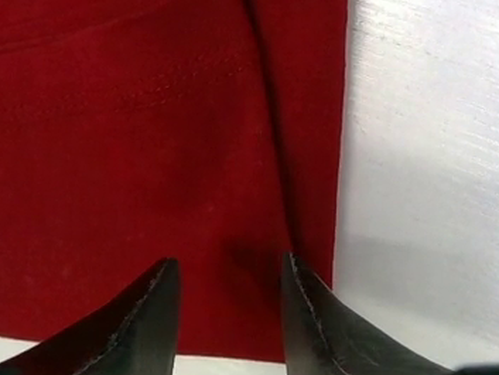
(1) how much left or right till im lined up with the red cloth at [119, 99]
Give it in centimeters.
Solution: Best guess: 3.4 cm to the left.
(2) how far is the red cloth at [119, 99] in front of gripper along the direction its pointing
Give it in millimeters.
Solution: It's 50 mm.
